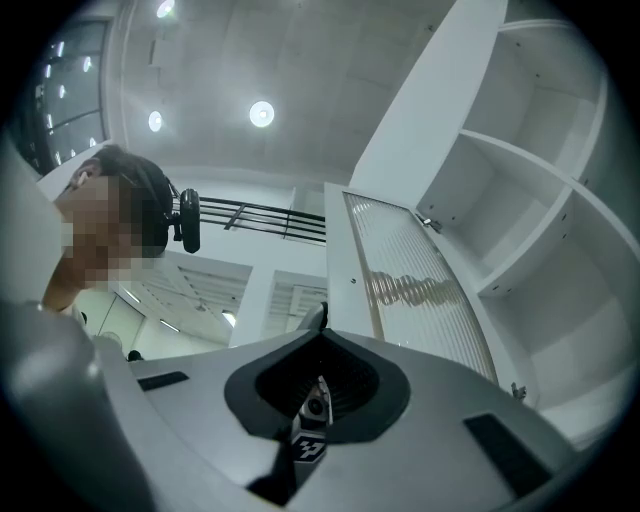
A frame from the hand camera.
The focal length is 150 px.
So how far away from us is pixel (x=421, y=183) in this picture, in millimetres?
712 mm

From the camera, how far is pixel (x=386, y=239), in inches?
10.4 in

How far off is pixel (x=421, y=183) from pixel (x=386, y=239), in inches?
29.0 in

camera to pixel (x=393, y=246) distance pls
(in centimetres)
25.5 cm

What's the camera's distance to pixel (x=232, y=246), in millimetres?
1465 mm

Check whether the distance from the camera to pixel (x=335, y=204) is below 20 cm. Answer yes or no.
no

